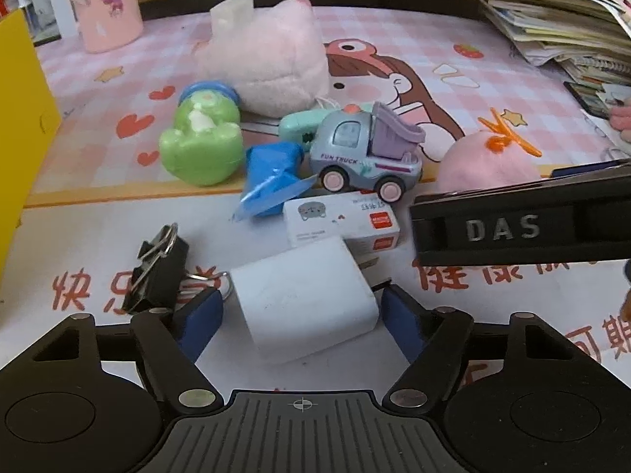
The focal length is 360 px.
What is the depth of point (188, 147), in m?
0.184
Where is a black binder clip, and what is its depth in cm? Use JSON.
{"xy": [156, 281], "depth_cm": 15.0}
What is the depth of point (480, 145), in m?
0.162
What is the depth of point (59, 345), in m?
0.074
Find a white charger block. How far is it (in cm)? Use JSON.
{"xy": [322, 305], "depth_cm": 12.8}
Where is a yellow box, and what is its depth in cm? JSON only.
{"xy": [8, 137], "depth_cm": 18.4}
